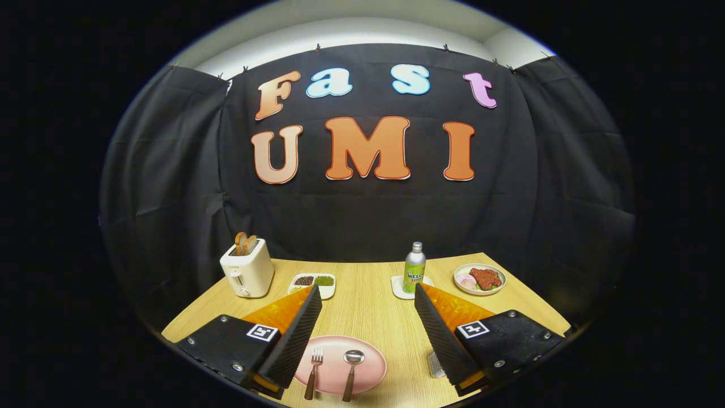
Query: Need the closer of the white coaster at x=399, y=290 and the white toaster at x=247, y=272 to the camera.
Result: Comparing the white coaster at x=399, y=290 with the white toaster at x=247, y=272, the nearer to the camera is the white toaster.
Query: What's the z-distance of the green soda bottle at x=414, y=269 from the camera (meters)?
Result: Looking through the camera, the green soda bottle at x=414, y=269 is about 0.493 m away.
Query: What's the length of the vector from the white coaster at x=399, y=290 to the green soda bottle at x=414, y=269 (meters)?
Result: The segment joining the white coaster at x=399, y=290 and the green soda bottle at x=414, y=269 has a length of 0.123 m.
